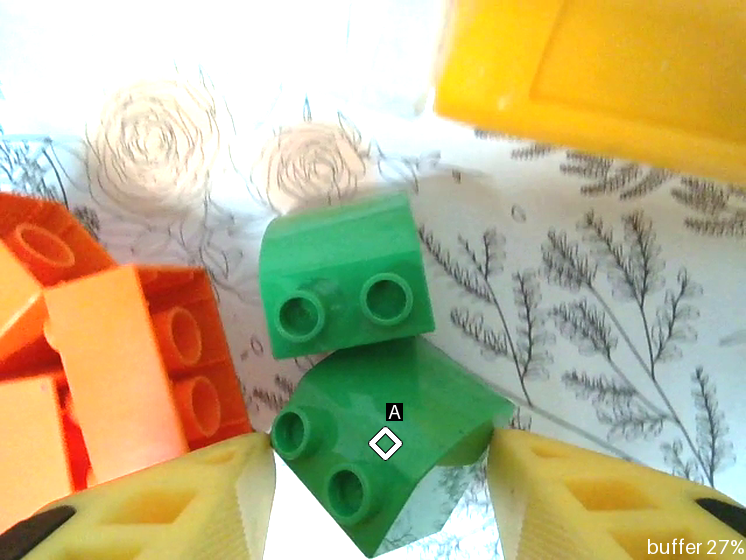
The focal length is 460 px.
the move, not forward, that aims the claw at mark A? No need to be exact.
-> 0.00 metres right, 0.01 metres up
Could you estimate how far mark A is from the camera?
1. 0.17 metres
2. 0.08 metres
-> 2
